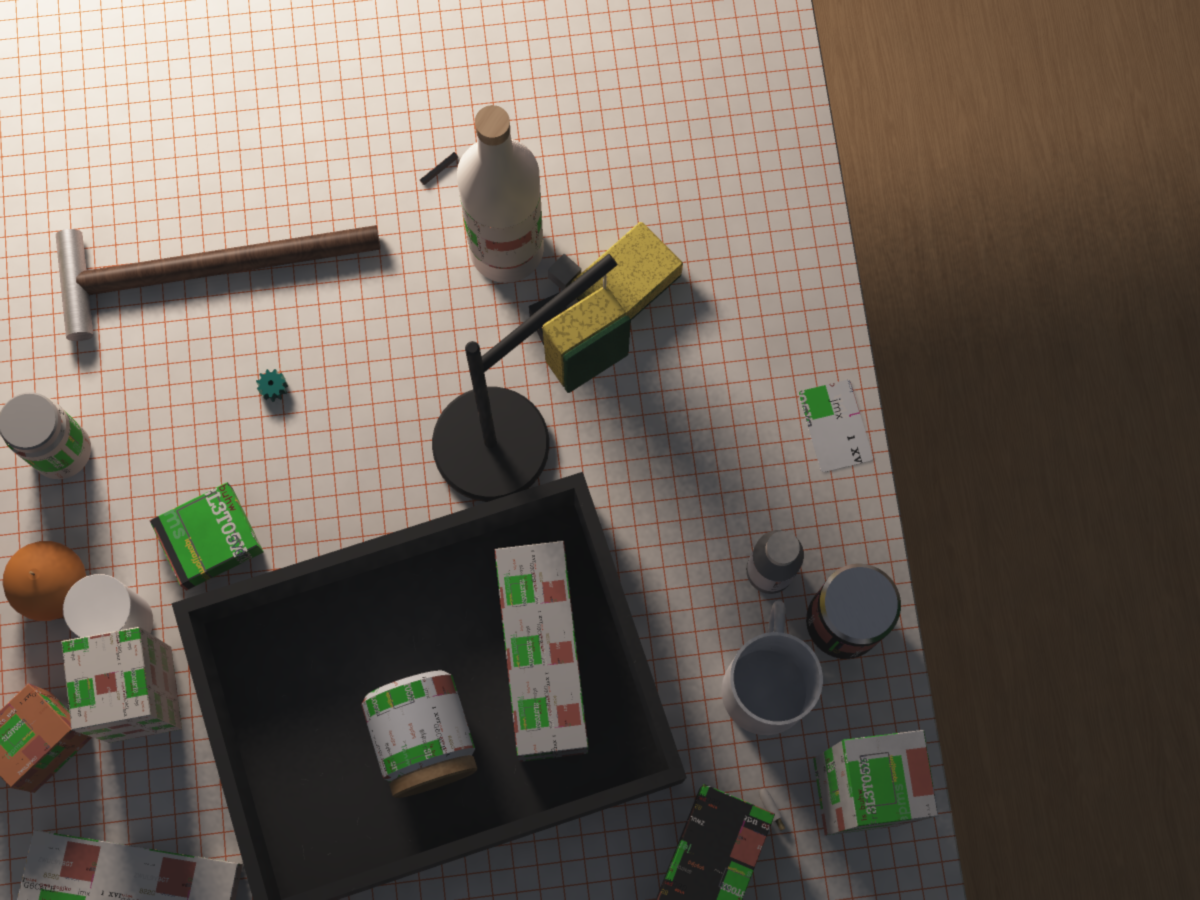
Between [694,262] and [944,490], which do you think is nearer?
[694,262]

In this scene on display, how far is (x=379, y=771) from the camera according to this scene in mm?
1674

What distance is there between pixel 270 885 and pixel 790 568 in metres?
0.554

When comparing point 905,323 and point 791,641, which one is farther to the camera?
point 905,323

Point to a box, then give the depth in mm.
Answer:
(35, 738), 1608 mm

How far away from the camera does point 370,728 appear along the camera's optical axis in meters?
1.625

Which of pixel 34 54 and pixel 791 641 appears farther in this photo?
pixel 34 54

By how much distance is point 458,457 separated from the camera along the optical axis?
1.739 meters

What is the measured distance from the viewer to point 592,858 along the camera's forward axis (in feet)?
5.443

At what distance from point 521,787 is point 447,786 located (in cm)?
7.0

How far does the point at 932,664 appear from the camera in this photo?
2388 mm

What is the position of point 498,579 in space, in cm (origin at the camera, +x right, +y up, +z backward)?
(-9.4, -12.1, -165.3)

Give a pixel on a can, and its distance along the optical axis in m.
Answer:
(853,611), 1.608 m

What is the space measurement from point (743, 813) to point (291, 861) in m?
0.423

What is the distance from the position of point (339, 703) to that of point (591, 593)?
0.262 meters

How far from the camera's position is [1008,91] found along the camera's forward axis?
2598mm

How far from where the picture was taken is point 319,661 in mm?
1699

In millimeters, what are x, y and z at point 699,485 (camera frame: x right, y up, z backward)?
(98, -35, -1749)

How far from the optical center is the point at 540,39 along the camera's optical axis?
6.124 feet
